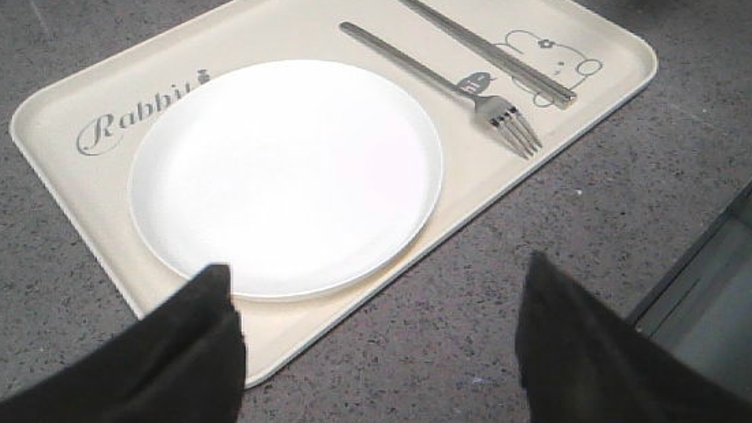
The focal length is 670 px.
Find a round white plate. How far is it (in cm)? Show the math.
Position in the image: (294, 172)
Opposite edges: (130, 180), (441, 180)
Span in pixels = 441 - 130 = 311 px
True span ≈ 18.1 cm
Depth = focal length × true span / span in pixels = 670 × 18.1 / 311 = 39.0 cm
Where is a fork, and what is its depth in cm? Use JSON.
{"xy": [497, 111], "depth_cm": 42.6}
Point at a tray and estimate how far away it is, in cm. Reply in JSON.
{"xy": [78, 128], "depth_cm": 44.3}
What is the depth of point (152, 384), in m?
0.08
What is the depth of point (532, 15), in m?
0.52
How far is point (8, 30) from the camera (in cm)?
52.0
